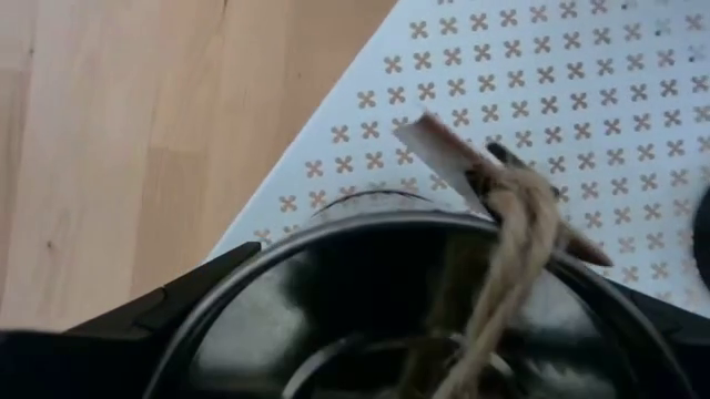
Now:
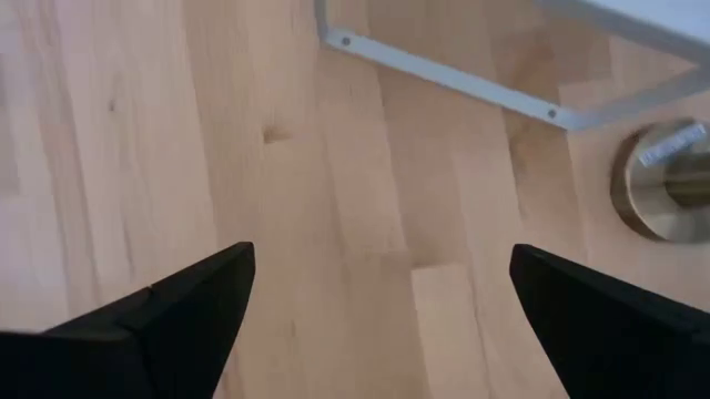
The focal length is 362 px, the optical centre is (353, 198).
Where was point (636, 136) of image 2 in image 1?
out of view
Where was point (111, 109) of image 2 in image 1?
[49, 244]
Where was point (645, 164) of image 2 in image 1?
out of view
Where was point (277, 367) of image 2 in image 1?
out of view
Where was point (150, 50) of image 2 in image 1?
[103, 199]
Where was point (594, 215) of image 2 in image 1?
out of view
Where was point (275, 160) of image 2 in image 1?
hidden
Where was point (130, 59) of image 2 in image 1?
[81, 202]
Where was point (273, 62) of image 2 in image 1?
hidden
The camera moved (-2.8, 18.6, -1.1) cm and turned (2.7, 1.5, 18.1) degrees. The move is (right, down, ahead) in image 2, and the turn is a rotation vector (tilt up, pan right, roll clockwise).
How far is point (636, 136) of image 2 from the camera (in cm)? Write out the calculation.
Match in image 1: out of view, so can't triangulate
Depth ≈ 28.1 cm
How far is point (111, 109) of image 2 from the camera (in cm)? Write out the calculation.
Match in image 1: (49, 244)
Lens distortion: small
Without the rotation = (49, 244) rotated by (-2.7, -1.5, -18.1) degrees = (62, 360)
Shift in y = 360 - 109 = 251 px
Pixels from centre = 360 - 198 = 162 px
Depth = (focal length * move down - pixels from centre * move ahead) / shift = (362 * 18.6 - 162 * (-1.1)) / 251 = (6733.2 - (-178.2)) / 251 = 6911.4 / 251 = 27.5 cm
